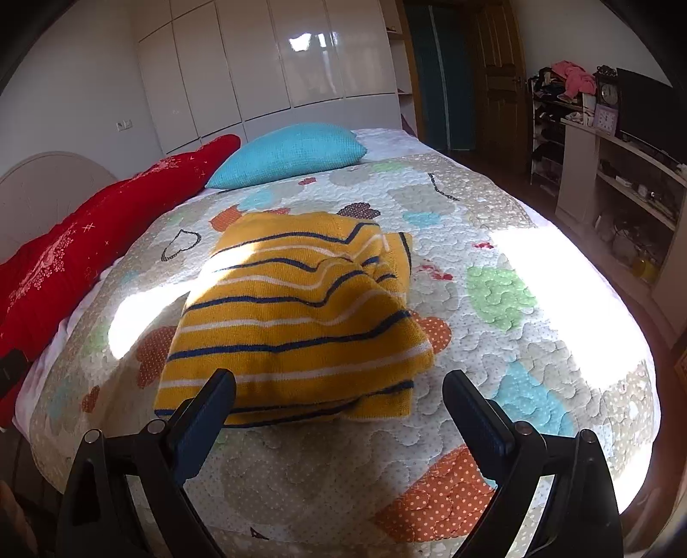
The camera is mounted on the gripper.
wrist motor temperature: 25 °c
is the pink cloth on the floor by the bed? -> no, it's up on the shelves at the back right.
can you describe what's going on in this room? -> it's a bedroom with a big bed covered by a patterned quilt, and a striped knit garment is laid out in the middle. there are red and blue cushions along the far side, pale glossy cabinets behind, and cluttered shelves with a dark screen on the right. two dark gripper fingers reach in from the bottom, and sunlight falls across the bed.
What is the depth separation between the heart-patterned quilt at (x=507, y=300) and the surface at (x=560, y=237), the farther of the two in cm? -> 5.3 centimeters
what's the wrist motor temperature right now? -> the wrist motor is at 25 °c.
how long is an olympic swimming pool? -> 50 metres
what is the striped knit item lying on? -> it's lying on the patterned quilt on the bed.
